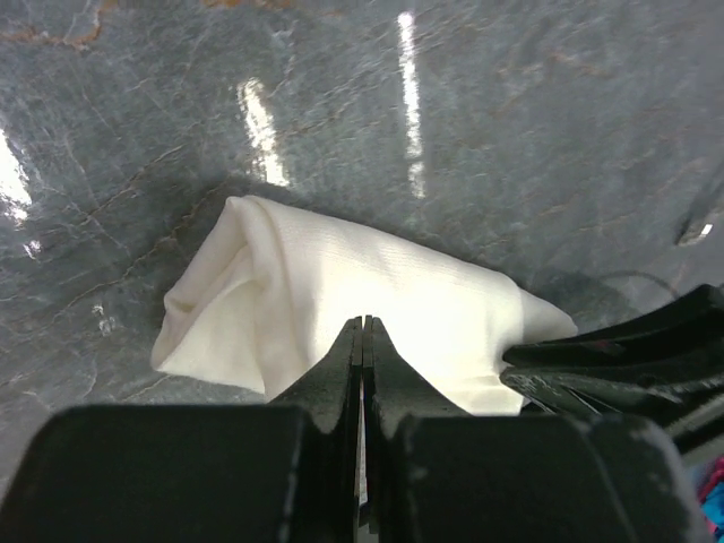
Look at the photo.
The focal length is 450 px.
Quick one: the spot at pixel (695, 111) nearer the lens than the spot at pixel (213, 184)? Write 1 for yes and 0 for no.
0
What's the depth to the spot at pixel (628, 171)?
~0.296 metres
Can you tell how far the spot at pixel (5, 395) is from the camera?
~0.163 metres
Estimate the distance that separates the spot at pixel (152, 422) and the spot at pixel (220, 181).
~0.149 metres
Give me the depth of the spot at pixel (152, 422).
~0.034 metres
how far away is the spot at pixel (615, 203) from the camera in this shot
~0.304 metres
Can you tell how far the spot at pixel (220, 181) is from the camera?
~0.170 metres
